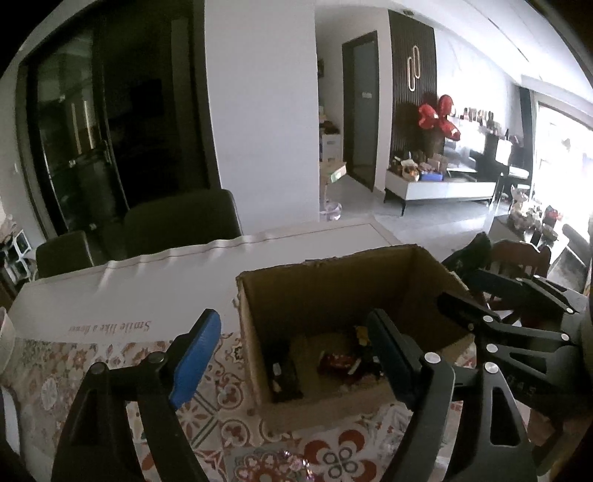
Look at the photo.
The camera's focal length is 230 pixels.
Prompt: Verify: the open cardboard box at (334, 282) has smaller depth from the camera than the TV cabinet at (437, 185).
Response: yep

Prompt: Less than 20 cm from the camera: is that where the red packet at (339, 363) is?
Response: nope

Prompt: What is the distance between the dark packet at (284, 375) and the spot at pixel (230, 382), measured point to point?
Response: 8.1 cm

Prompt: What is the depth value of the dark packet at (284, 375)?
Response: 27.2 cm

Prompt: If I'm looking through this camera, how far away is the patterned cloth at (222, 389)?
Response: 26.8 cm

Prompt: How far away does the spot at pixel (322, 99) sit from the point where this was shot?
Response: 330.2 cm

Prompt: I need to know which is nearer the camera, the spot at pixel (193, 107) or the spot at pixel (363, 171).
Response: the spot at pixel (193, 107)

